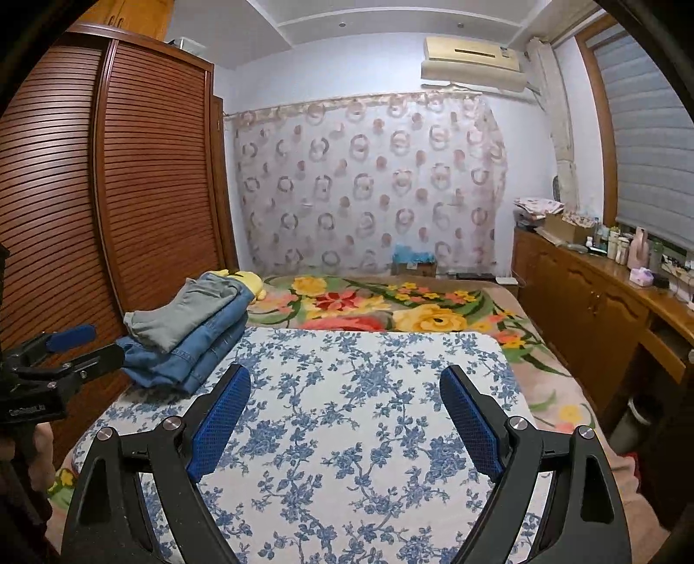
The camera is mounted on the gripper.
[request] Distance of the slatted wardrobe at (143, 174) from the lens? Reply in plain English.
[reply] Estimated at 790mm.
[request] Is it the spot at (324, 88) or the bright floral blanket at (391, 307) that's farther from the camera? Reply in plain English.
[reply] That's the spot at (324, 88).
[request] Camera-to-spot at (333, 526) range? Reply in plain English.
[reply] Depth: 207mm.
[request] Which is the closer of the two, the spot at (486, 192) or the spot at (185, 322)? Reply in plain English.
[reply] the spot at (185, 322)
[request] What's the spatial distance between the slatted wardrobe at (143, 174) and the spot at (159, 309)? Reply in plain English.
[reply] Around 738mm, point to point.
